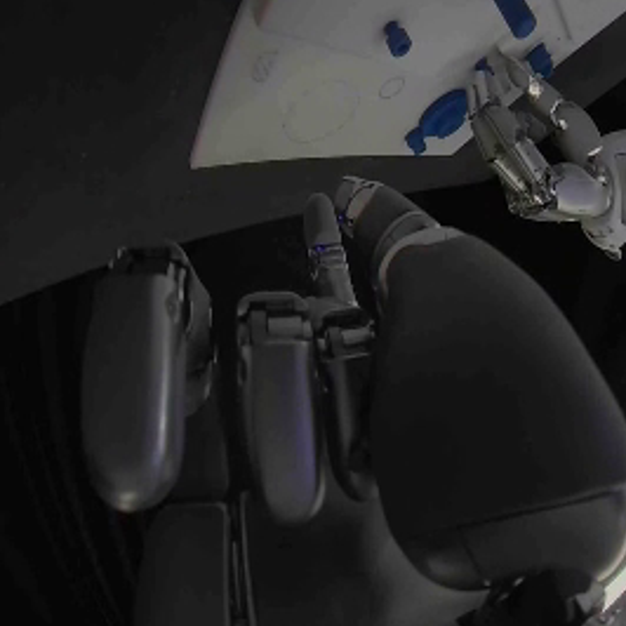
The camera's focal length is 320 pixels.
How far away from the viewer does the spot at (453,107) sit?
26.4 centimetres
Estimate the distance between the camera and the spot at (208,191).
25.6 centimetres
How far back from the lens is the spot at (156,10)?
10.8 centimetres
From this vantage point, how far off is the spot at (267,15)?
11.4 centimetres
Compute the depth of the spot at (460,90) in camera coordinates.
25.7 centimetres
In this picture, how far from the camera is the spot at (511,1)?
11.5 centimetres
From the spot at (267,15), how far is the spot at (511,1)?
13.3 centimetres
